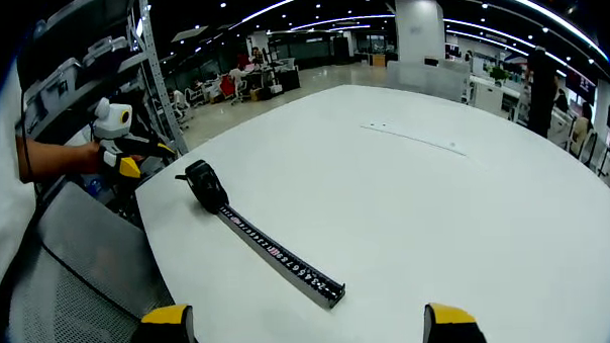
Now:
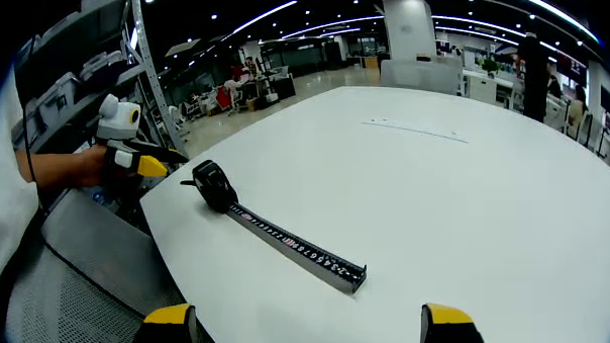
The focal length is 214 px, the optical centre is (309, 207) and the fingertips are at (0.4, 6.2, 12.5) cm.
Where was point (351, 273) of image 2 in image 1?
[330, 289]
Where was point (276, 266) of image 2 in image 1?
[260, 275]
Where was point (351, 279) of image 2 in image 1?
[329, 296]
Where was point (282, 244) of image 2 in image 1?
[266, 253]
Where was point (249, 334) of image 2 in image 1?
[233, 340]
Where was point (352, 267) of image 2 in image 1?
[332, 284]
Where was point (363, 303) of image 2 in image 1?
[340, 318]
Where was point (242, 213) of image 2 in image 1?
[232, 216]
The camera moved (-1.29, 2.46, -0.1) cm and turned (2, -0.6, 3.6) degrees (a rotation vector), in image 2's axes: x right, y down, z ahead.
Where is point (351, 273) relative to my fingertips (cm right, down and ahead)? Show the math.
In image 1: (330, 289)
Lens distortion: too large to triangulate
Estimated depth ~ 21.0 cm
Right of the camera ~ 4.2 cm
Down from the camera ~ 6.7 cm
From the fingertips = (right, down, depth) - fingertips = (4.2, 6.7, 21.0) - (0.4, 6.2, 12.5) = (3.8, 0.5, 8.5) cm
Would the fingertips close on that exact spot? no
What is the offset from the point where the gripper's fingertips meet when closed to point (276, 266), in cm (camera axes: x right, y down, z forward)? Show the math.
In image 1: (260, 275)
Lens distortion: too large to triangulate
Estimated depth ~ 25.1 cm
Right of the camera ~ -4.1 cm
Down from the camera ~ 7.1 cm
From the fingertips = (right, down, depth) - fingertips = (-4.1, 7.1, 25.1) - (0.4, 6.2, 12.5) = (-4.5, 0.9, 12.6) cm
Would the fingertips close on that exact spot? no
